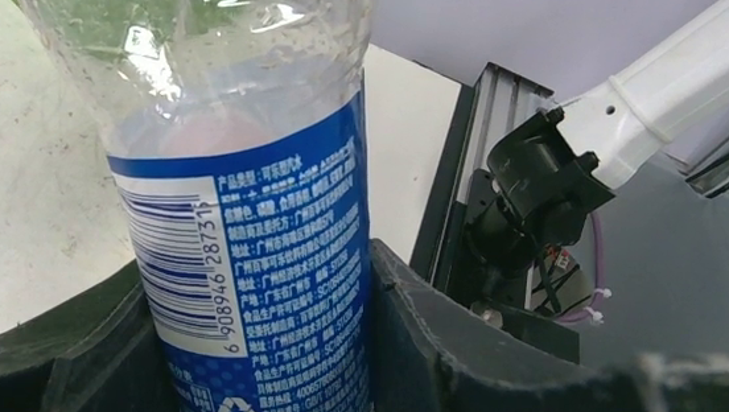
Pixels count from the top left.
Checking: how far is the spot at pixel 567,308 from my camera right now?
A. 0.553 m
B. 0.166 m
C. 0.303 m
A
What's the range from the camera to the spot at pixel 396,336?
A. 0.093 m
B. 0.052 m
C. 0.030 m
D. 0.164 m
A
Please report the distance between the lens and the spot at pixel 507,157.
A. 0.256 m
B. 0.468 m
B
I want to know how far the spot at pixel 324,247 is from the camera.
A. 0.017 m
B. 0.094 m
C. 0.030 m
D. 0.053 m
B
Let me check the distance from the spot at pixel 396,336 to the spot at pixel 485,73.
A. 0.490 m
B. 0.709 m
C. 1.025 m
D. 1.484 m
B
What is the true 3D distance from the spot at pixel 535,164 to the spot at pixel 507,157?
0.025 m
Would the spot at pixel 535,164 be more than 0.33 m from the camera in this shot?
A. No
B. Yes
B
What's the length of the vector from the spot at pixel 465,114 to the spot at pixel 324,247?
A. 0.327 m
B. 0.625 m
B
